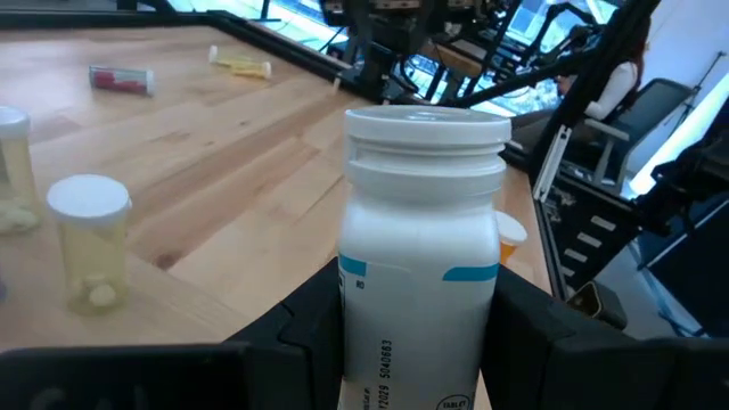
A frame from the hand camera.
1. Distance of the point at <6, 327> from the lens?
A) 25.3in B) 12.4in C) 6.1in
C)
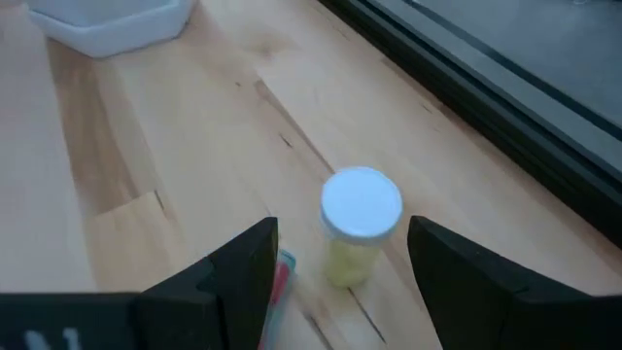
2. Distance of the point at <274, 204> from the lens?
A) 19.0in B) 3.9in C) 6.7in D) 11.3in
C)
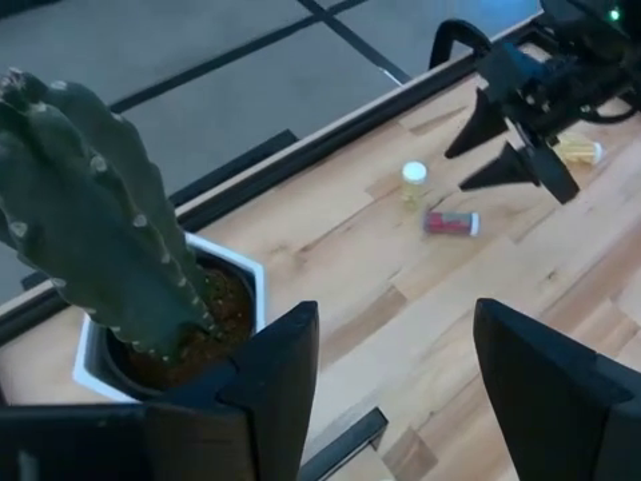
3. Distance of the point at <437, 285> from the lens?
A) 18.7in B) 10.6in
A)
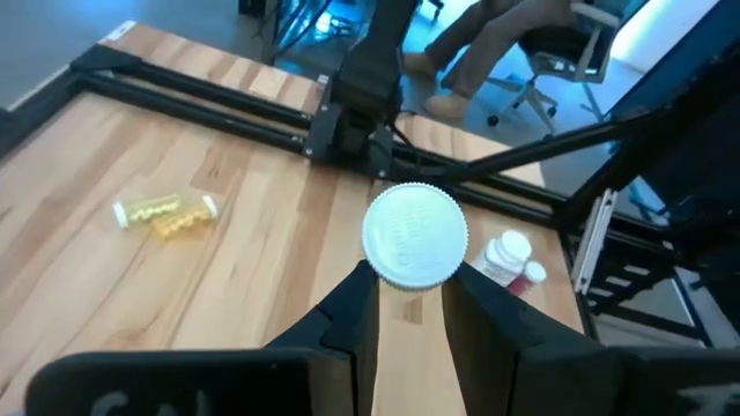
4. Distance of the point at <169, 184> from the lens?
A) 17.5in B) 38.0in
A)
